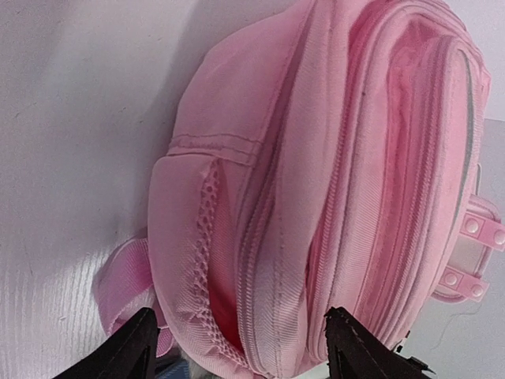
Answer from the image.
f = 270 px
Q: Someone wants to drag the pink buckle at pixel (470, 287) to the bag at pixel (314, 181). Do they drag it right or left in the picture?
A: Left.
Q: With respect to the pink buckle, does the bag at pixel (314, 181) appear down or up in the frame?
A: Up.
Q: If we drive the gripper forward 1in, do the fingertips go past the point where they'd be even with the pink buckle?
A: No.
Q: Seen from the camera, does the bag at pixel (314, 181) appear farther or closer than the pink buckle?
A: Closer.
